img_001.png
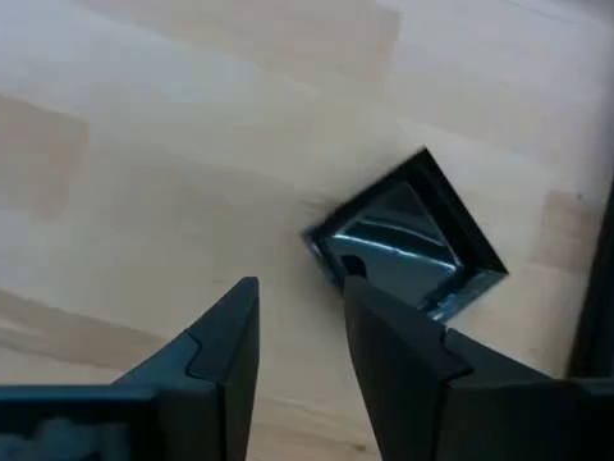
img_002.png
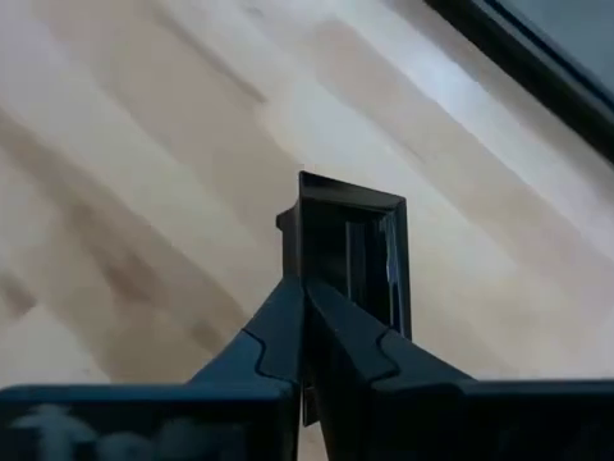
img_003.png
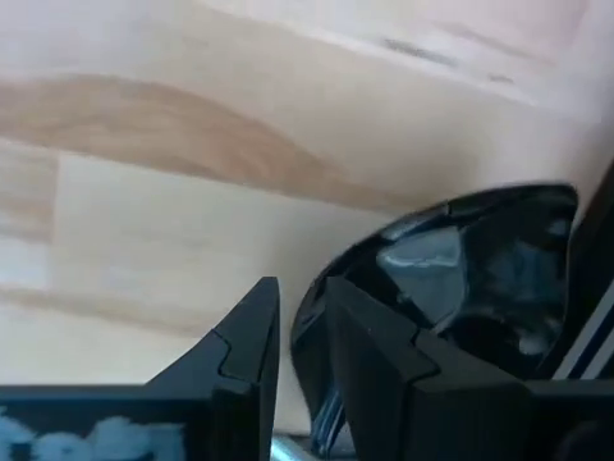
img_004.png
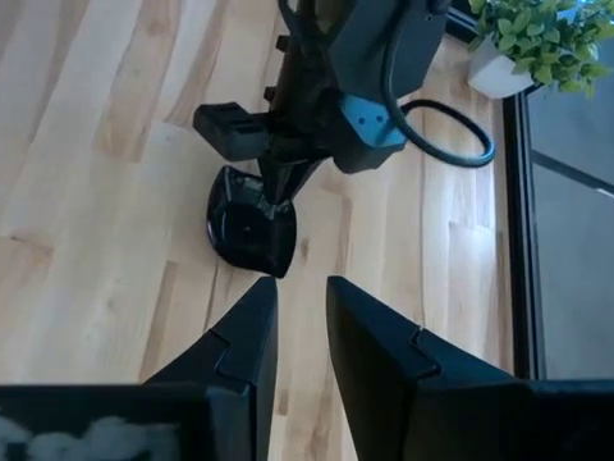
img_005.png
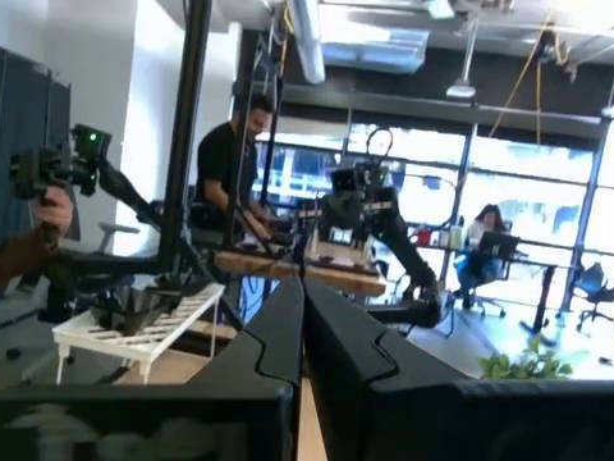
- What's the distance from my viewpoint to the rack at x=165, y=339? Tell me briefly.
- It's about 53.0 centimetres away.
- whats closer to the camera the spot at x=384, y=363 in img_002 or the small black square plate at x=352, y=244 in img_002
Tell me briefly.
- That would be the spot at x=384, y=363 in img_002.
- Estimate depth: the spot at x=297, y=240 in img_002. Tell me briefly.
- I'd estimate 11.8 centimetres.
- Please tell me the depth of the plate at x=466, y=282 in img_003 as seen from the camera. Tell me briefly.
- The depth is 13.3 centimetres.
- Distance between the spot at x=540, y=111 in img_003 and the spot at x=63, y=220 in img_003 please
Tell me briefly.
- Around 14.7 centimetres.
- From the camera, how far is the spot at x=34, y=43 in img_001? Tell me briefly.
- Roughly 16.0 centimetres.
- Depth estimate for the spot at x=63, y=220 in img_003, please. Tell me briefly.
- Estimated at 11.4 centimetres.
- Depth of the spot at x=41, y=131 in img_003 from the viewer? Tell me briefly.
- It's about 10.3 centimetres away.
